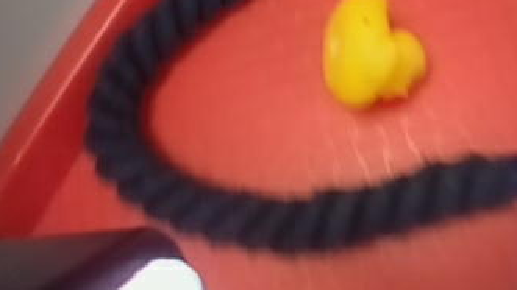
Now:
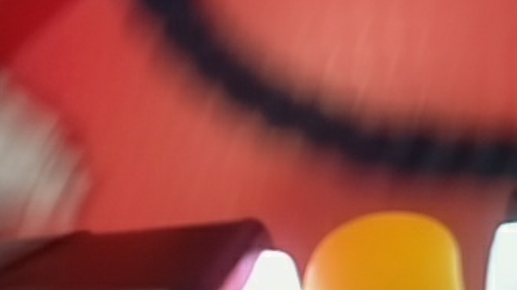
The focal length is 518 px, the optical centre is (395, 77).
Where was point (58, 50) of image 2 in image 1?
[56, 223]
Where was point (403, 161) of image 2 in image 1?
[324, 227]
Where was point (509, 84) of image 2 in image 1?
[408, 135]
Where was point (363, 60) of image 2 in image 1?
[282, 155]
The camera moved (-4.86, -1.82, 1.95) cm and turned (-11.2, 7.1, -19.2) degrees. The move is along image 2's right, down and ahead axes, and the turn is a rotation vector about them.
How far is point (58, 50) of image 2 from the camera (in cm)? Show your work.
In image 1: (56, 223)
Lens distortion: too large to triangulate
Estimated depth ≈ 13.5 cm
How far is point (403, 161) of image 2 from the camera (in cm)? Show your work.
In image 1: (324, 227)
Lens distortion: small
Without the rotation = (324, 227) rotated by (11.2, -7.1, 19.2) degrees = (232, 84)
Parallax in x = 232 - 403 = -171 px
Pixels from centre = 232 - 395 = -163 px
Depth = (focal length × move right - pixels from centre × move ahead) / parallax = (518 × (-4.86) - (-163) × 1.95) / (-171) = (-2517.48 - (-317.85)) / (-171) = -2199.63 / (-171) = 12.9 cm
